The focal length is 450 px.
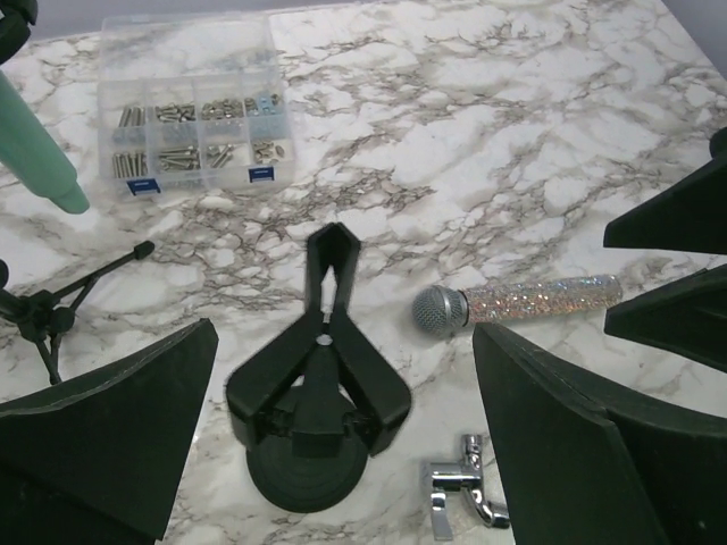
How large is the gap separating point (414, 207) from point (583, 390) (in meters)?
0.448

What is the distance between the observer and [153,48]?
1.825ft

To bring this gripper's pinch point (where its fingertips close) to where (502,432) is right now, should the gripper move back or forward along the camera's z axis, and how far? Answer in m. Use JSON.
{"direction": "back", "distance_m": 0.029}

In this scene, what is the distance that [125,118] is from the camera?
50.4 centimetres

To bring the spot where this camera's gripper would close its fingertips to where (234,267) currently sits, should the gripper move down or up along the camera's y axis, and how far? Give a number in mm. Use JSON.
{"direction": "up", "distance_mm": 30}

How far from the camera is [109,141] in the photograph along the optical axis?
1.623ft

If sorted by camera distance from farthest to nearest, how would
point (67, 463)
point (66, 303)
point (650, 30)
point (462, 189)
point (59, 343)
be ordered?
point (650, 30), point (462, 189), point (66, 303), point (59, 343), point (67, 463)

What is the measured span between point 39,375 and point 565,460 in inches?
18.05

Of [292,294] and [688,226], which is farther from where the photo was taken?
[292,294]

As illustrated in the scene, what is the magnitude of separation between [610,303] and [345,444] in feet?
1.052

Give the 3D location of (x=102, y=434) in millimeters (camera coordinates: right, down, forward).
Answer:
(-50, 30, 83)

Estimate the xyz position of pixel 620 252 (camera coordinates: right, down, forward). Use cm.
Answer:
(31.2, -3.1, 54.1)

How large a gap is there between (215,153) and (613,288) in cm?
46.9

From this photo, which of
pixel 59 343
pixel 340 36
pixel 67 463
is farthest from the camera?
pixel 340 36

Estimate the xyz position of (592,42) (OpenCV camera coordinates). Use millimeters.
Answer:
(354, -369, 689)

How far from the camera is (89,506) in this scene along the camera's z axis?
7.9cm

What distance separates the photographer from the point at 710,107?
2.198 feet

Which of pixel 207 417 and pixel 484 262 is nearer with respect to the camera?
pixel 207 417

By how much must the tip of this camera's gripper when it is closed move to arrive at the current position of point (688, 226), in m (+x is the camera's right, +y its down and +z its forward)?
(0.195, -0.049, 0.108)

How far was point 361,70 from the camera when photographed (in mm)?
594

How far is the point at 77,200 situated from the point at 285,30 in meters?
0.412

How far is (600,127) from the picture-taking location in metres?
0.619

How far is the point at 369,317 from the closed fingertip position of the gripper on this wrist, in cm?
31.4

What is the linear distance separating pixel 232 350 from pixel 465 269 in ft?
0.863

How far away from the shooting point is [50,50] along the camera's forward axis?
532mm

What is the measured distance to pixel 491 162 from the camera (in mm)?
565

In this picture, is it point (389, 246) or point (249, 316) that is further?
point (389, 246)
